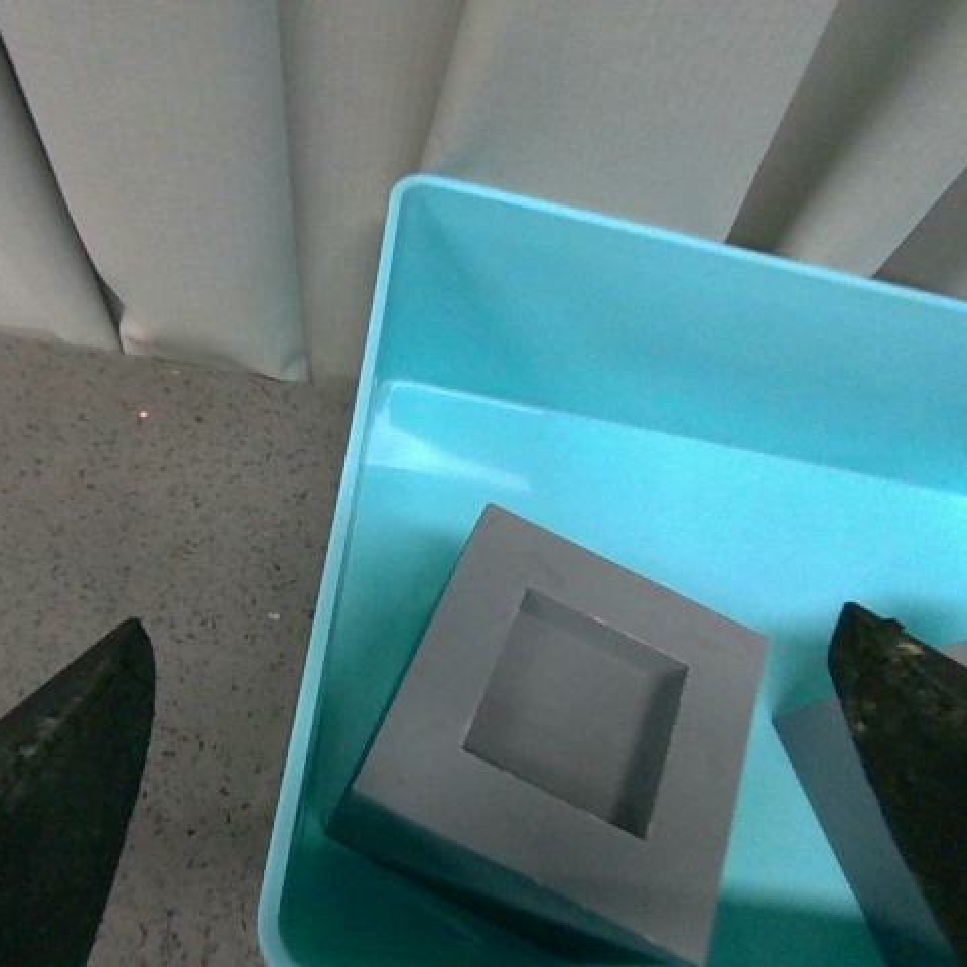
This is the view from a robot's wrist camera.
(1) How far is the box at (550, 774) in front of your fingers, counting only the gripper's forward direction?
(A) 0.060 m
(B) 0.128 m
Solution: A
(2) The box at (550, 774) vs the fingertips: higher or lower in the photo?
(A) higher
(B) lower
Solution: B
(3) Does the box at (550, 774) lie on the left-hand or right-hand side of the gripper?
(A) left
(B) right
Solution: B
